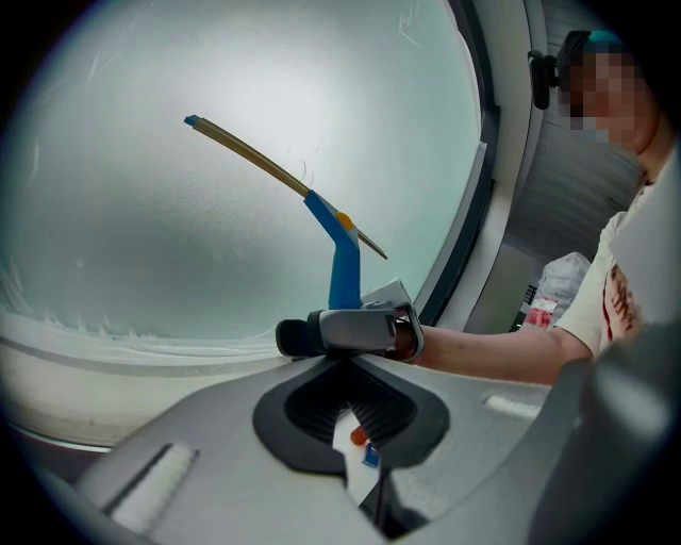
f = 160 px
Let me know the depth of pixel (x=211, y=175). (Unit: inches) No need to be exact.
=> That's 4 in.
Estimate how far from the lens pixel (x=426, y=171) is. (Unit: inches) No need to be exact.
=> Roughly 13 in.
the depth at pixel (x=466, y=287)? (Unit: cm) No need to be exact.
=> About 137 cm from the camera.
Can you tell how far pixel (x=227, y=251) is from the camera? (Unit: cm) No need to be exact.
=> I'd say 14 cm.
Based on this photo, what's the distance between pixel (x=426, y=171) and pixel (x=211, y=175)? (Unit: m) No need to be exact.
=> ~0.44 m
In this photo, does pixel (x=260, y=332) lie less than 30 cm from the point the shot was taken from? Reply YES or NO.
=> YES
